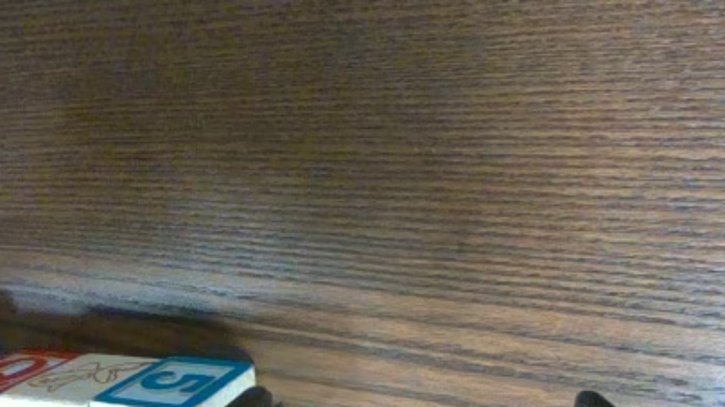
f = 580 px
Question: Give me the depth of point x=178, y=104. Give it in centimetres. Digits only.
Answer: 16.6

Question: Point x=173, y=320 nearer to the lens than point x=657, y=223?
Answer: no

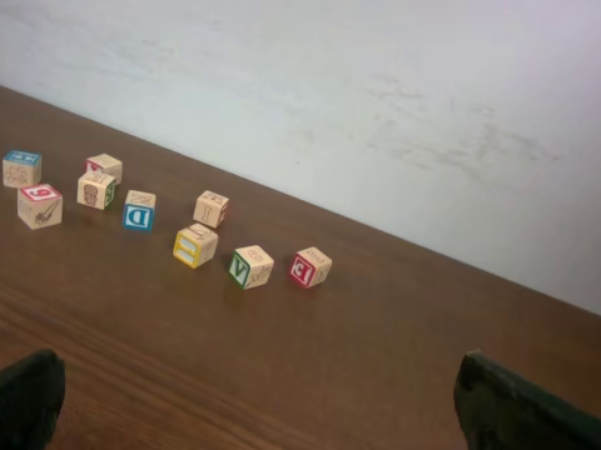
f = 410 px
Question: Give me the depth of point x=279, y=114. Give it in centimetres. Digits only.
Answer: 59.9

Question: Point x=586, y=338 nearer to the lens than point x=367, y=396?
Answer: no

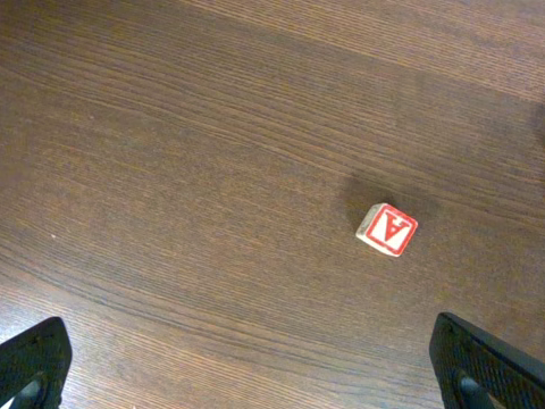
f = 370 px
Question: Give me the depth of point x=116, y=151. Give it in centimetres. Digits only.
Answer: 31.1

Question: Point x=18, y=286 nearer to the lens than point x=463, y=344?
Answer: no

